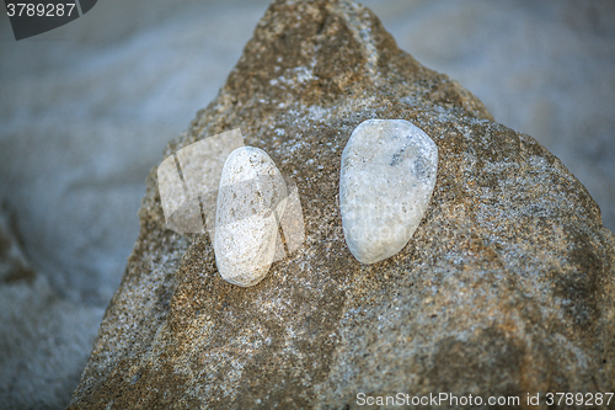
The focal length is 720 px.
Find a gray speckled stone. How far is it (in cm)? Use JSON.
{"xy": [385, 186], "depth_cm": 25.8}
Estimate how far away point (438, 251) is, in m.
0.254
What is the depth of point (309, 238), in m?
0.275
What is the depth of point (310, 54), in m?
0.327
